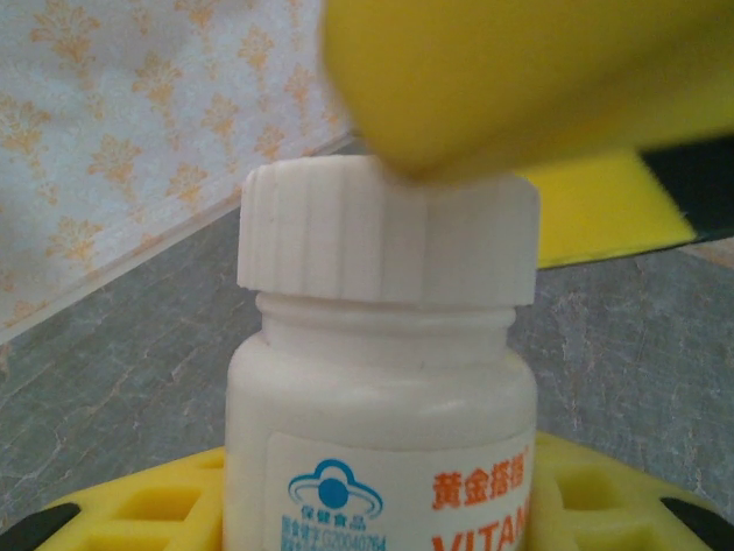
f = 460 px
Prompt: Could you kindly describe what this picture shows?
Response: A white plastic bottle with a ridged cap and orange and blue print on its label is between yellow gripper fingers, with a grey surface and an orange-patterned wall covering behind it.

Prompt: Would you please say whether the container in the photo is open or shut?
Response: It is shut, with its cap on.

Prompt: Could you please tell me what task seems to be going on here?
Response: Gripping a white bottle

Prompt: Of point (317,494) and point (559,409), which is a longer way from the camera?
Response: Between point (317,494) and point (559,409), the object deeper in the scene is point (559,409).

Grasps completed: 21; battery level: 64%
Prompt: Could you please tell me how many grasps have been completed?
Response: 21 grasps

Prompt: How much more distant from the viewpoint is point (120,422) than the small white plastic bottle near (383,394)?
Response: Measured from the camera, point (120,422) sits behind the small white plastic bottle near (383,394) by 30.5 cm.

